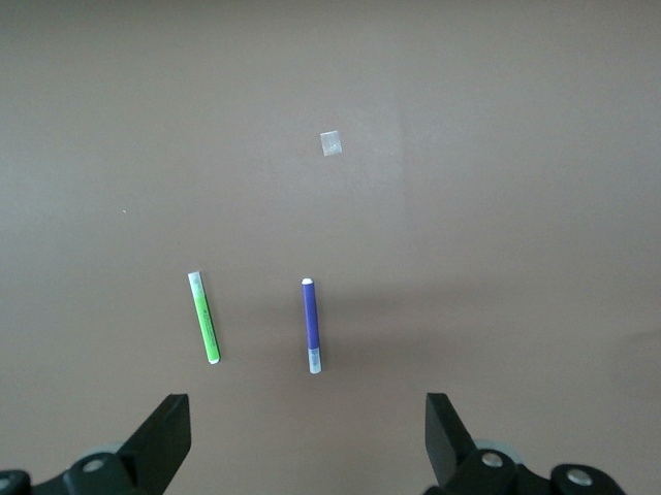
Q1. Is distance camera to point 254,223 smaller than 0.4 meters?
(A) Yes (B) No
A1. (B) No

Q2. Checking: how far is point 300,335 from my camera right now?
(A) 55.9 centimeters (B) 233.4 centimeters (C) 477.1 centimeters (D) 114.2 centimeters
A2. (A) 55.9 centimeters

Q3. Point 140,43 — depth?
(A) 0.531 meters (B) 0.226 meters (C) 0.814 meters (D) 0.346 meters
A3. (A) 0.531 meters

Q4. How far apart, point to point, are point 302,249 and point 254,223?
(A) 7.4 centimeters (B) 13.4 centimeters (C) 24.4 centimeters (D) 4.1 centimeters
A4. (A) 7.4 centimeters

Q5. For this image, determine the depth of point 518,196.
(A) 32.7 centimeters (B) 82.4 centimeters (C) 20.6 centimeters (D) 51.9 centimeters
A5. (D) 51.9 centimeters

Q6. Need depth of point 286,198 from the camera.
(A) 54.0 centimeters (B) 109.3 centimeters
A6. (A) 54.0 centimeters

